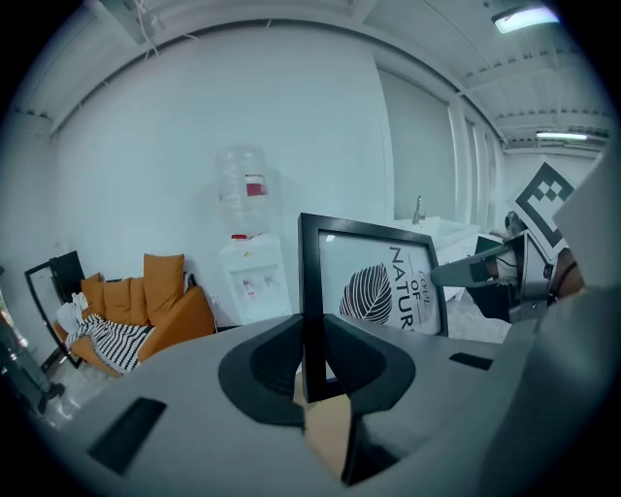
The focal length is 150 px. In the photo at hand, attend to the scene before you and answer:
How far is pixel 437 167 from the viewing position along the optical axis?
1.344 meters

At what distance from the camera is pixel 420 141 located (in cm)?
119.8

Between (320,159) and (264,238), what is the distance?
0.644 meters

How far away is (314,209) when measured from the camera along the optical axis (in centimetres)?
98.8

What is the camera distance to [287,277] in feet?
3.497

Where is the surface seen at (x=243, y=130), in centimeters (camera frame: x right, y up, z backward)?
(-43.2, 72.1, -74.2)

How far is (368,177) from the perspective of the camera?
40.06 inches

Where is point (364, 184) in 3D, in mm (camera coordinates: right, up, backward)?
(401, 446, -1025)

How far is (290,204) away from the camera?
0.941 metres

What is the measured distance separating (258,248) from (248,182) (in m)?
0.308

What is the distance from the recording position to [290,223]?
0.973 m

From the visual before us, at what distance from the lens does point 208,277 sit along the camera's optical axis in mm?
923

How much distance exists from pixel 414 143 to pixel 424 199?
63.4 centimetres

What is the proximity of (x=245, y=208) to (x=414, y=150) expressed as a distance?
172.4 cm

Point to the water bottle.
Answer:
(243, 184)

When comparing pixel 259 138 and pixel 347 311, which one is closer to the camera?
pixel 347 311

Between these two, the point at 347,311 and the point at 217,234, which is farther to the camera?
the point at 217,234

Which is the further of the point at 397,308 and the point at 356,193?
the point at 356,193
